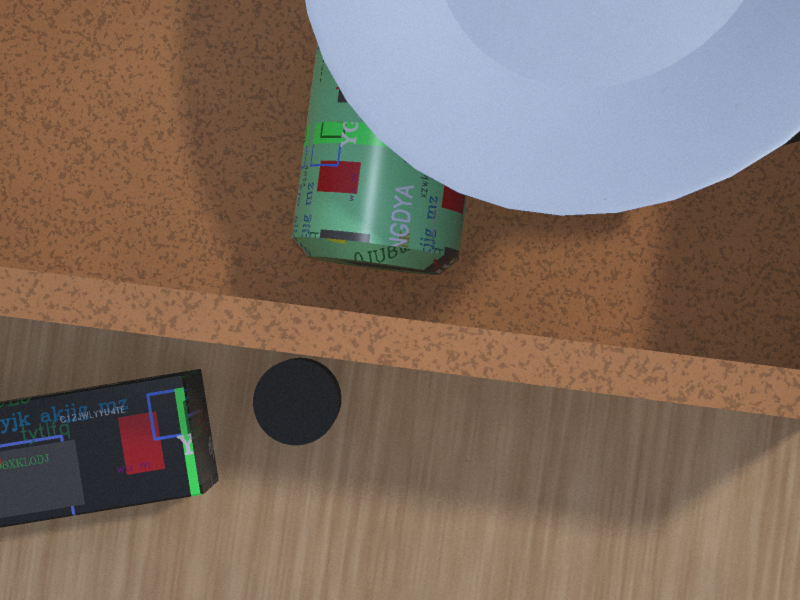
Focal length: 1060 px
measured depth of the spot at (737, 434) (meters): 0.420
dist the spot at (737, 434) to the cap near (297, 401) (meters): 0.174
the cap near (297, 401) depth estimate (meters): 0.401
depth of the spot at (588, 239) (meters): 0.419
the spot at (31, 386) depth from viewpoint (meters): 0.420
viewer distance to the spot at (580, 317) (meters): 0.418
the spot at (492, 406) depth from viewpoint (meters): 0.420
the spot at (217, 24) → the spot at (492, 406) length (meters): 0.186
